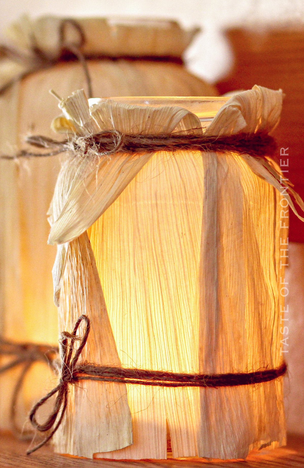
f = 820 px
1. how wide the corn husk wrapping located at x=181, y=280 is, in mm? A rough figure will do. Say it as you would aloud.
eighty millimetres
2. Report the longest visible dimension of the corn husk wrapping located at x=181, y=280. Report lengths in mm. A rough figure will do. Say it as you would aloud.
one hundred twenty-two millimetres
